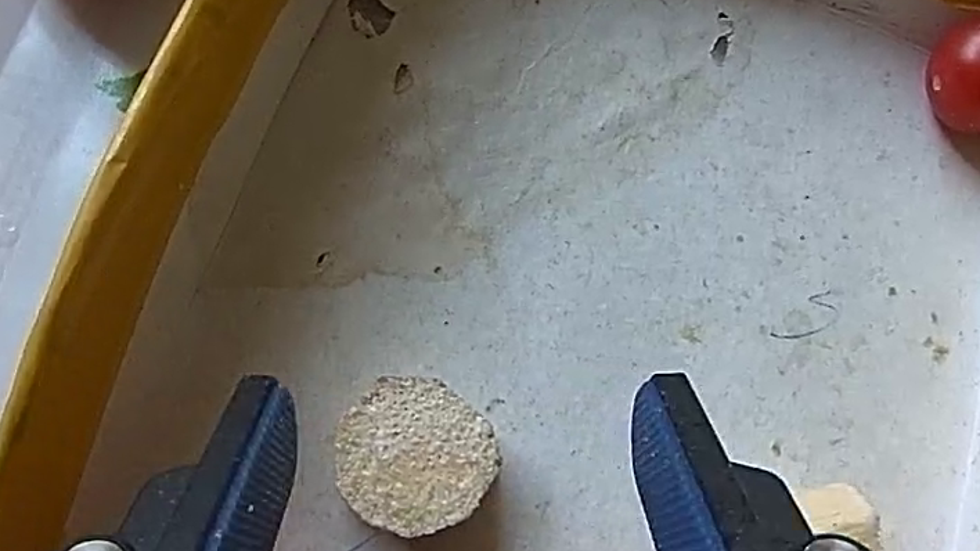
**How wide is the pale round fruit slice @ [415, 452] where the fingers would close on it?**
2.9 centimeters.

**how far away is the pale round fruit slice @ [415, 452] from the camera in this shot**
14.7 centimeters.

